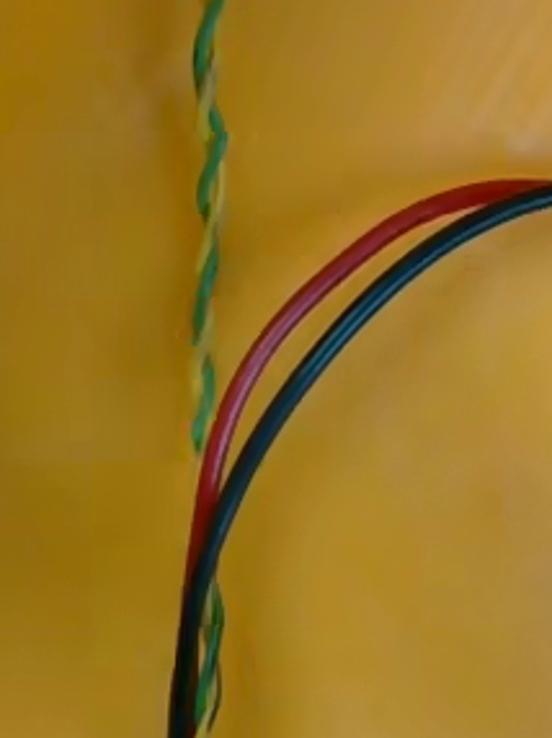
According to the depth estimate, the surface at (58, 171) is nine centimetres from the camera.
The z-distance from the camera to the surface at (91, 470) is ten centimetres.
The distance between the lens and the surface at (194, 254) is ten centimetres.
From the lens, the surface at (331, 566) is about ten centimetres away.
